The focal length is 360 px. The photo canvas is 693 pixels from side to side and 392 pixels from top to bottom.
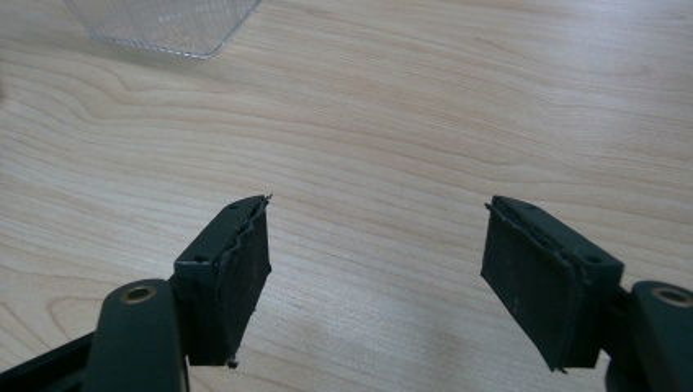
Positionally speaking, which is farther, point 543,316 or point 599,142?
point 599,142

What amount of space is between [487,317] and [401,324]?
0.107 ft

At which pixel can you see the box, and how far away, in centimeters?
(164, 20), 21.1 centimeters

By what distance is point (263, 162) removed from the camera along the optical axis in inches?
6.99

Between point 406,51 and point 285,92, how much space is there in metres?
0.080

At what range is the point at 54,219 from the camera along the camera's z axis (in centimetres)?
16.4

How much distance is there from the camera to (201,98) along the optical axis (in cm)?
20.5

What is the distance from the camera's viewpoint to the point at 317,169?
0.571 feet

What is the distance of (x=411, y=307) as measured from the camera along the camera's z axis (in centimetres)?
13.6

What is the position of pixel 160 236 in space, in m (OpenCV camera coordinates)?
(-0.082, 0.018, 0.157)

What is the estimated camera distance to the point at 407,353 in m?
0.127

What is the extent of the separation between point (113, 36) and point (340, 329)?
0.241 meters

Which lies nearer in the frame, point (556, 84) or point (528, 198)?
point (528, 198)

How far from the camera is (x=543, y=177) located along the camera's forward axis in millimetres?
166

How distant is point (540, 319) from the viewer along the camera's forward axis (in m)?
0.077

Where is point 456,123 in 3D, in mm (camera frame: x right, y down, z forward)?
(58, -38, 186)

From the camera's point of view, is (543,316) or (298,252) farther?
(298,252)

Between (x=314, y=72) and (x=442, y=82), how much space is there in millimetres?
75
